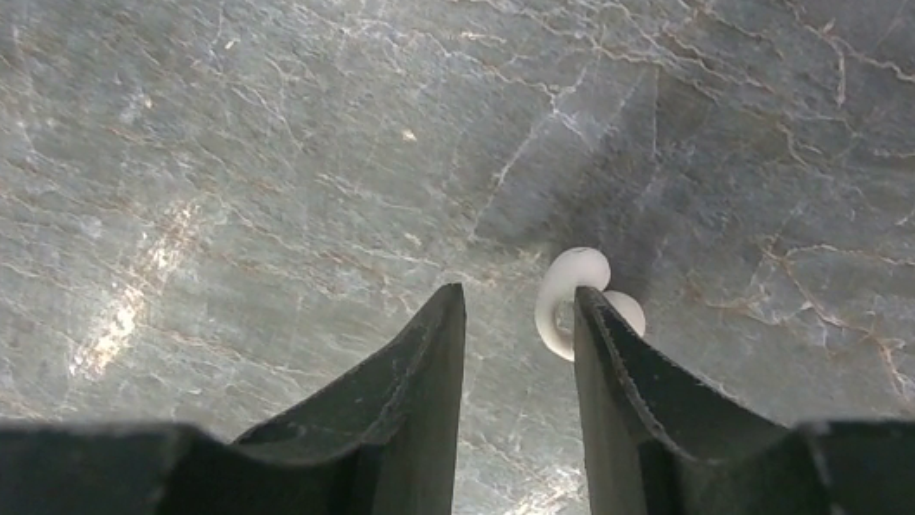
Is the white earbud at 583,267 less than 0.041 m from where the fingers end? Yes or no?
yes
